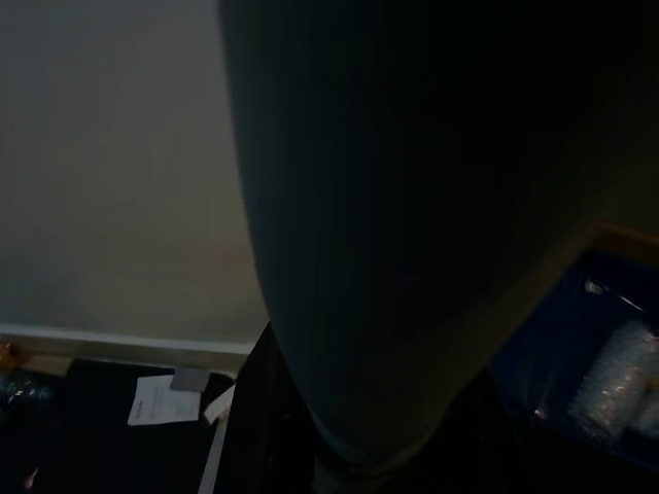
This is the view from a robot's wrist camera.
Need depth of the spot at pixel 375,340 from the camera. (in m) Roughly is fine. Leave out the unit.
0.05
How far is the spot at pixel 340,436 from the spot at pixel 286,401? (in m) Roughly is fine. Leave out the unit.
0.01
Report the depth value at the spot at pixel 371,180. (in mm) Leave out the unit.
45
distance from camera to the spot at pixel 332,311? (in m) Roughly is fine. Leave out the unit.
0.05
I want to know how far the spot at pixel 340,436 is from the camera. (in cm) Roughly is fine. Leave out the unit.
6
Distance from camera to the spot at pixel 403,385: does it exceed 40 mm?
yes
